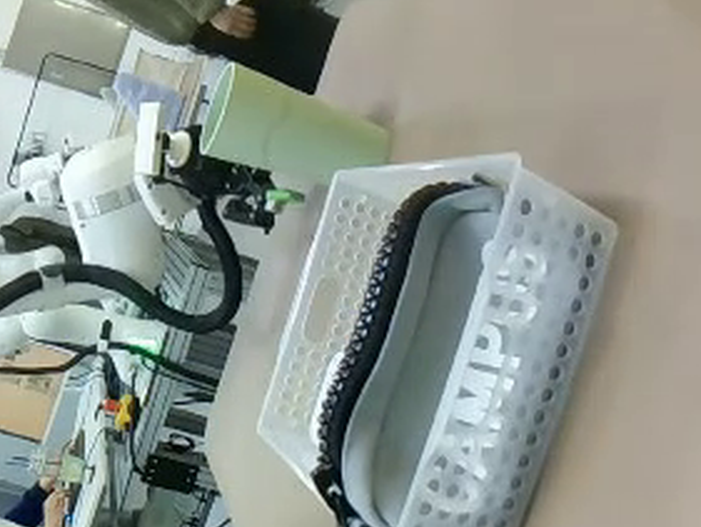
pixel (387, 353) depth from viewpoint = 46 cm.
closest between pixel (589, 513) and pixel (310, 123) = Pixel (589, 513).
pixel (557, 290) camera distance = 44 cm.
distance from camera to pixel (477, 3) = 72 cm.
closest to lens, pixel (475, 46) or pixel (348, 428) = Pixel (348, 428).
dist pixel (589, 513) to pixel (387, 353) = 13 cm.
